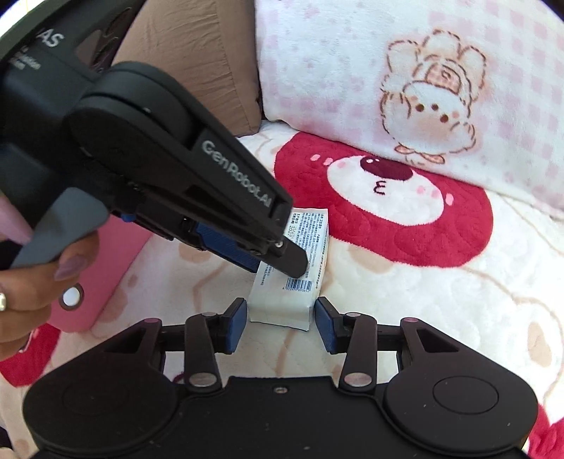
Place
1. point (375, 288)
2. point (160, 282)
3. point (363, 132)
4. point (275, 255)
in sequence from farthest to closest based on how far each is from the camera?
point (363, 132) > point (160, 282) > point (375, 288) > point (275, 255)

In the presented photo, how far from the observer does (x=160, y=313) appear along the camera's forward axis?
18.1 cm

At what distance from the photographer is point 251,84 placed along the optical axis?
10.78 inches

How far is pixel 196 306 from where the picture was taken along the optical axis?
0.180 metres

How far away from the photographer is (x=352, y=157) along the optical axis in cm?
24.6

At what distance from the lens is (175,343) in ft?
0.286

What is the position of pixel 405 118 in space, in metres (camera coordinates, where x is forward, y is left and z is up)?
(0.201, -0.116, 0.116)

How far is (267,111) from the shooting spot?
292 millimetres

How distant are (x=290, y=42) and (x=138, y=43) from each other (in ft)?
0.642

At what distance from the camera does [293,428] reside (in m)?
0.043

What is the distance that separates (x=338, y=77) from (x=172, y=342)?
0.245 m

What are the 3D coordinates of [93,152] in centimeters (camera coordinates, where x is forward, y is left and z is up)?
(6.8, 6.2, 3.1)

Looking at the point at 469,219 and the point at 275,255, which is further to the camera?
the point at 469,219

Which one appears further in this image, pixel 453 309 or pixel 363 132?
pixel 363 132

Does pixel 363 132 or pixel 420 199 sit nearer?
pixel 420 199

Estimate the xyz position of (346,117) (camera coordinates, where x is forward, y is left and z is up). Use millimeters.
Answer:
(231, -66, 126)

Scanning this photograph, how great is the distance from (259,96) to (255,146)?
0.075 metres

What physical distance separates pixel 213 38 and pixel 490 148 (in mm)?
305

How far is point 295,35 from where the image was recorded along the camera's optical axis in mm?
193

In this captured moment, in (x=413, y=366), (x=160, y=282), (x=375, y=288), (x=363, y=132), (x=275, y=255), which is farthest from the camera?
(x=363, y=132)

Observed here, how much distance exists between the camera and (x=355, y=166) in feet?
0.778

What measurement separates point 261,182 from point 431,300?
0.138 m

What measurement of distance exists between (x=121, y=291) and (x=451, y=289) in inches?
10.46
